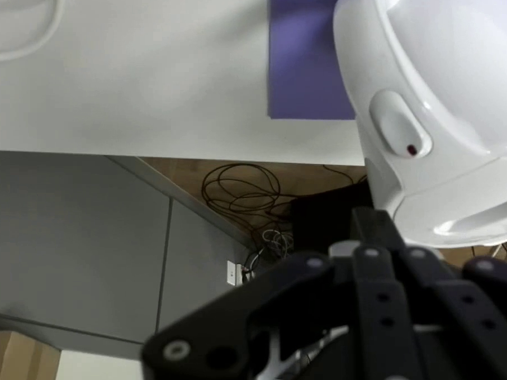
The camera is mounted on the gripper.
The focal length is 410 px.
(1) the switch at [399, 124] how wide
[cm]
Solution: 1.7cm
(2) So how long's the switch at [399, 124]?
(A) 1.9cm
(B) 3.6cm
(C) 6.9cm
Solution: (B) 3.6cm
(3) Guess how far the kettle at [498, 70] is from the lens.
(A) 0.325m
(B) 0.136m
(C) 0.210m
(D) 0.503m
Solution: (C) 0.210m
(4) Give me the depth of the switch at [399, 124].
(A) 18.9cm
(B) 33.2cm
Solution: (A) 18.9cm
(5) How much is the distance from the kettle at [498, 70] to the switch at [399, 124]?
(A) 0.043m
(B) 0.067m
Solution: (B) 0.067m
